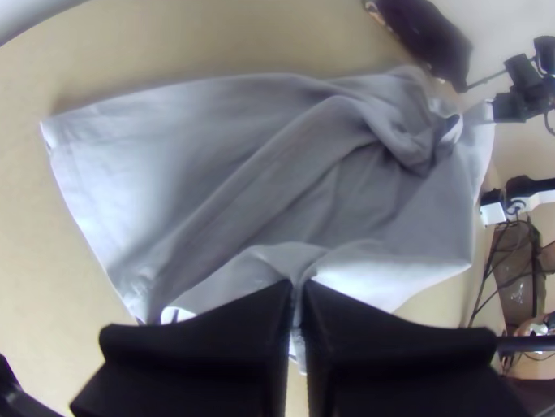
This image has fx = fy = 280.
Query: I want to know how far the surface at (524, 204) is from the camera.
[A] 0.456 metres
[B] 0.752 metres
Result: [A]
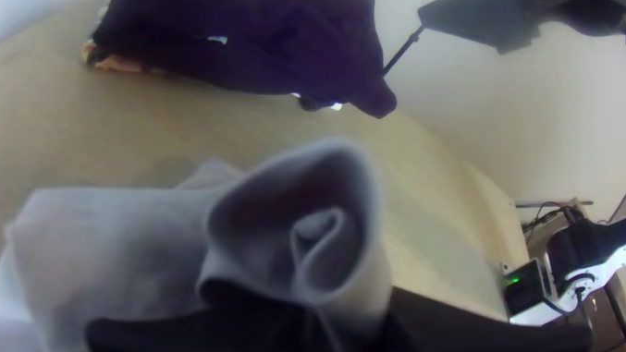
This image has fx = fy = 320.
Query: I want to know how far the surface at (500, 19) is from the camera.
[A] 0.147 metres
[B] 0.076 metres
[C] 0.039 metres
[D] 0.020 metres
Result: [A]
